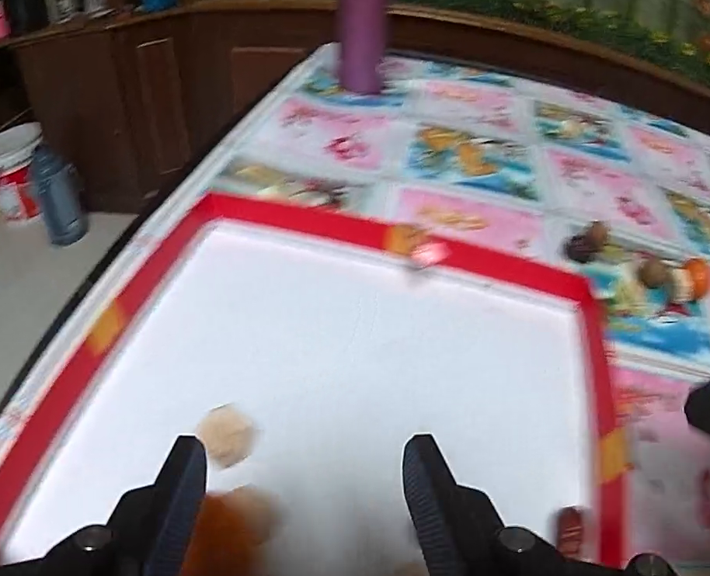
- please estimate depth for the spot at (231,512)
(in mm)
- That's 172 millimeters.
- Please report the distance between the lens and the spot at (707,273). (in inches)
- 11.9 inches.
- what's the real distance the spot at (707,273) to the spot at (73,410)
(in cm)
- That's roughly 43.5 centimeters.
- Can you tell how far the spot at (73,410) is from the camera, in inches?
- Roughly 7.7 inches from the viewpoint.
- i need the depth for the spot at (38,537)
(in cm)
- 15.2 centimeters or so.
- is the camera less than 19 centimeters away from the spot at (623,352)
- no
